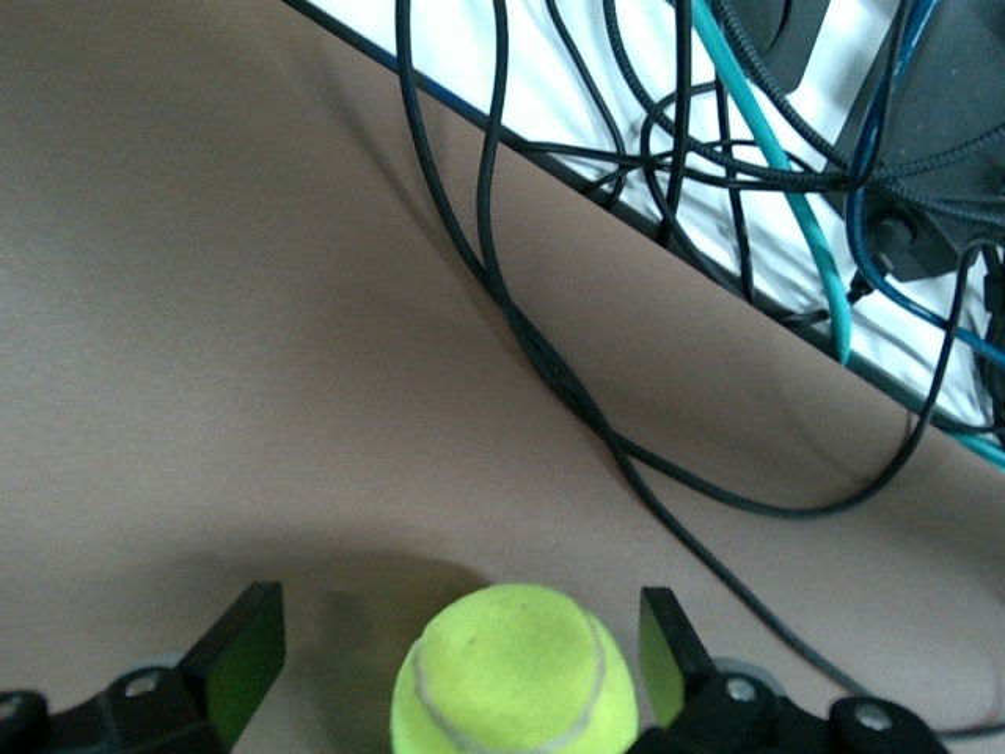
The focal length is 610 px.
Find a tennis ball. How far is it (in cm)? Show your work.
Location: (514, 671)
Endpoints: (401, 669), (627, 669)
Size in pixels = 627 - 401 = 226 px
Actual size ≈ 5.7 cm
Distance = focal length × actual size / size in pixels = 610 × 5.7 / 226 = 15.4 cm
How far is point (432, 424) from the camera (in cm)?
19.9
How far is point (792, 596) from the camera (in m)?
0.262
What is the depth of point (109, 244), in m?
0.165
